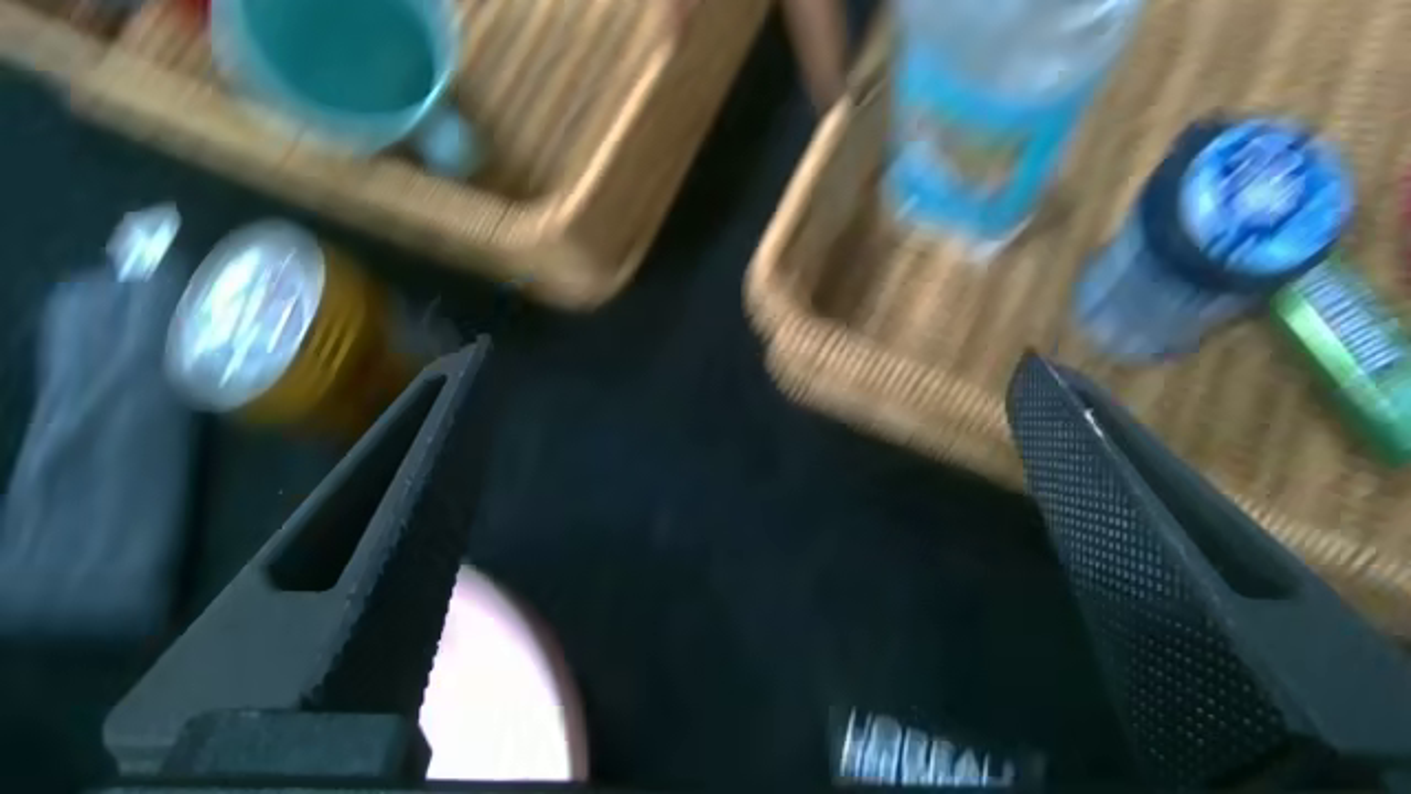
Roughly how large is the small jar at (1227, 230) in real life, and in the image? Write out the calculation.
True span ≈ 8.8 cm
Opposite edges: (1134, 360), (1301, 130)
Apparent span = √((1301 − 1134)² + (360 − 130)²) = 284 px
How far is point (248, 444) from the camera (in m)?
0.357
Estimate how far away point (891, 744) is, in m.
0.259
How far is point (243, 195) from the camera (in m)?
0.394
